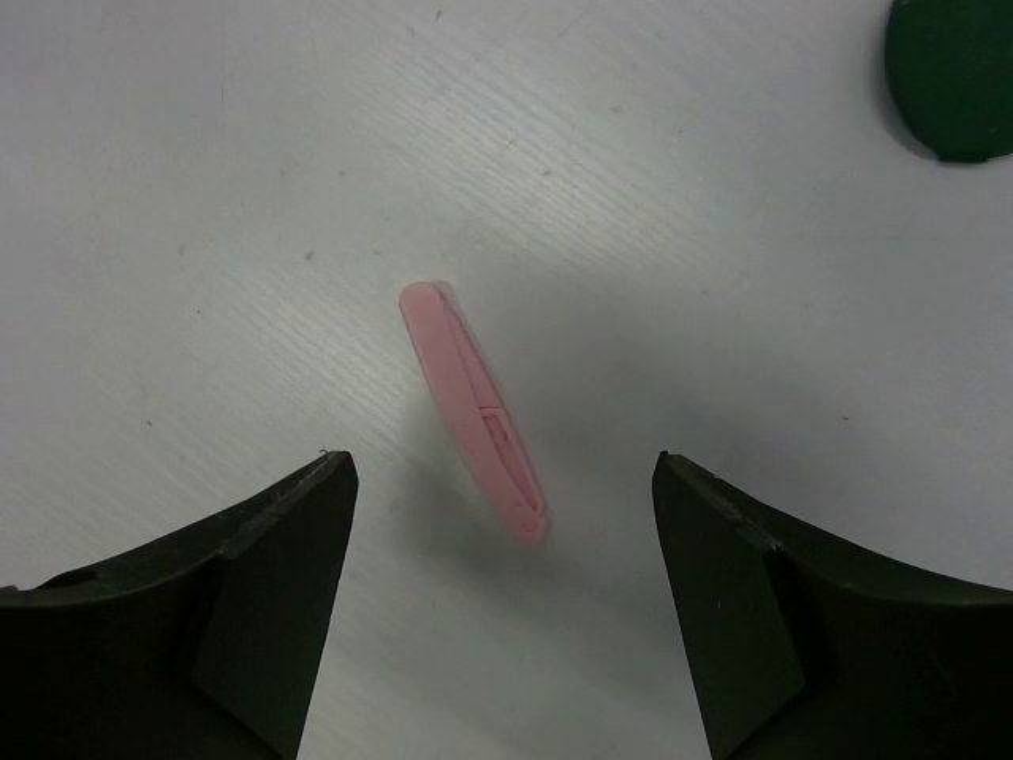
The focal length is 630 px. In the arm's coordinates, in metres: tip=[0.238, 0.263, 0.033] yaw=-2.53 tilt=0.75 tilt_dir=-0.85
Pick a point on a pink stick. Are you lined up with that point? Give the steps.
Pink stick: at (475, 415)
Where the gripper would land if it went straight down: (512, 441)
Gap right in the image ≈ -0.010 m
Gap up in the image ≈ 0.007 m
Image right, in the arm's axes = (cos(yaw), sin(yaw)) = (cos(-2.53), sin(-2.53)) = (-0.819, -0.574)
Image up, in the arm's axes = (-sin(yaw), cos(yaw)) = (0.574, -0.819)
Move = gap right × image right + gap up × image up = -0.010 × (-0.819, -0.574) + 0.007 × (0.574, -0.819) = (0.012, 0.000) m
Target = tip + move = (0.238, 0.263) + (0.012, 0.000) = (0.250, 0.263) m
Length of the move = √(0.012² + 0.000²) = 0.012 m
Lined up (within 0.02 m)? 0.012 < 0.02, so yes
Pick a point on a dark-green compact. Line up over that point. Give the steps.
Dark-green compact: at (956, 72)
Where the gripper would land if it went straight down: (512, 441)
Gap right in the image ≈ 0.108 m
Gap up in the image ≈ 0.091 m
Image right, in the arm's axes = (cos(yaw), sin(yaw)) = (cos(-2.53), sin(-2.53)) = (-0.819, -0.574)
Image up, in the arm's axes = (-sin(yaw), cos(yaw)) = (0.574, -0.819)
Move = gap right × image right + gap up × image up = 0.108 × (-0.819, -0.574) + 0.091 × (0.574, -0.819) = (-0.036, -0.137) m
Target = tip + move = (0.238, 0.263) + (-0.036, -0.137) = (0.202, 0.126) m
Length of the move = √((-0.036)² + (-0.137)²) = 0.142 m
Lined up before moving (within 0.02 m)? 0.142 ≥ 0.02, so no
